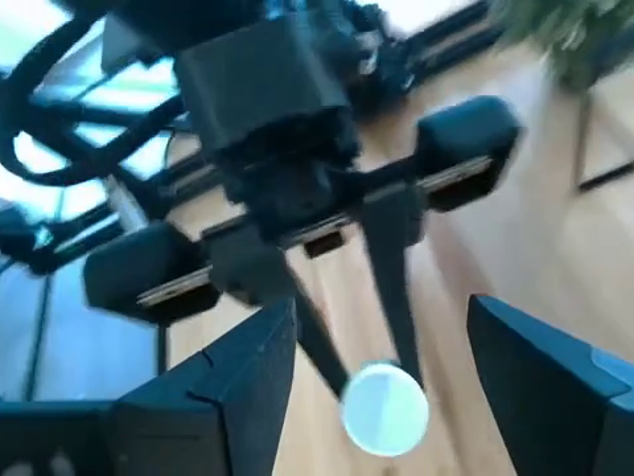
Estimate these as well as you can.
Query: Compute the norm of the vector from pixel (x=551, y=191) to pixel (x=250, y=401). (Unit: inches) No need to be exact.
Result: 17
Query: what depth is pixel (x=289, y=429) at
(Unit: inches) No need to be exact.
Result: 18
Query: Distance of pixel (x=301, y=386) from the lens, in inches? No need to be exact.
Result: 18
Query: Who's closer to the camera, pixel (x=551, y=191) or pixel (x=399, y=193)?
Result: pixel (x=399, y=193)
